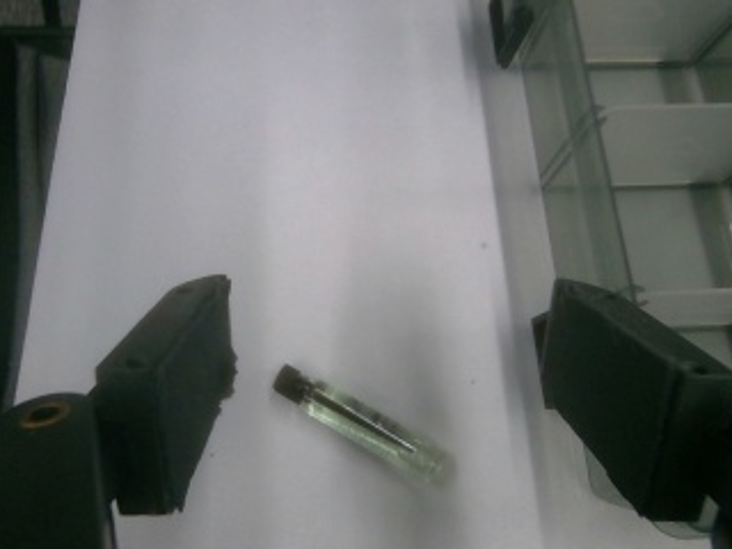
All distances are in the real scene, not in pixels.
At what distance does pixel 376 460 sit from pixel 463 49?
14.6 cm

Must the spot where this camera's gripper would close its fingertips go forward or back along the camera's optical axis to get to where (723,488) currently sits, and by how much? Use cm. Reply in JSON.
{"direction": "back", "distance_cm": 4.5}

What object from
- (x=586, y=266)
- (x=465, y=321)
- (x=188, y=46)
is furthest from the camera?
(x=188, y=46)

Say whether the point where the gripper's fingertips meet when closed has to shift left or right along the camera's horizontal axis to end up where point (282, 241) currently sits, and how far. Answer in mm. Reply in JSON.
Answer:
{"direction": "left", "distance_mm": 30}

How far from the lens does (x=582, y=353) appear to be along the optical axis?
0.090m

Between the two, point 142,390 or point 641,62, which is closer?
point 142,390

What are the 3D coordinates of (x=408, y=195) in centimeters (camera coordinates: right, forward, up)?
(1.4, 16.6, 2.6)

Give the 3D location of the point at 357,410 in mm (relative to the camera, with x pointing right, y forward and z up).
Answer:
(-2, 144, -39)

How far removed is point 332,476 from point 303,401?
0.023 meters

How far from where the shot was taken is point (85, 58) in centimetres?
17.6

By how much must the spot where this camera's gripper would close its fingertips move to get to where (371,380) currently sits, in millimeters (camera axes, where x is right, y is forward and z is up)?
(-2, 36, -25)

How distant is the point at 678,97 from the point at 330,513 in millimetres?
183

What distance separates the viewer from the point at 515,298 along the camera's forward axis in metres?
0.158

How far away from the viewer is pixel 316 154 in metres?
0.169

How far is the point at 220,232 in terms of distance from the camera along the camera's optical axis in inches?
6.29

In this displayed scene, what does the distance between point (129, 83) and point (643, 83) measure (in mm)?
185

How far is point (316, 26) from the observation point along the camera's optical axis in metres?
0.184

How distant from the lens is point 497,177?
17.0cm

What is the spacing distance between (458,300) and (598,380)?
0.240ft

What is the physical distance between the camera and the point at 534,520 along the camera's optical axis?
0.461 feet

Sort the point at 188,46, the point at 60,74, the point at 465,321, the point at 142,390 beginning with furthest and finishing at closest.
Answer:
1. the point at 60,74
2. the point at 188,46
3. the point at 465,321
4. the point at 142,390

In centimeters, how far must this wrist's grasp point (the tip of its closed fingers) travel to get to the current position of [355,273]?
4.6

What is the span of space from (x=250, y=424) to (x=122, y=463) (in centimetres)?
7.8

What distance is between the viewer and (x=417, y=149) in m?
0.171

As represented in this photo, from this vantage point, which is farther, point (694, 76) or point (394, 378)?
point (694, 76)

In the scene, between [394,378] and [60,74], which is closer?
[394,378]

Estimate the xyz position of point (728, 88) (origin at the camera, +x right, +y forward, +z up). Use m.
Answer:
(0.120, 0.169, 0.062)
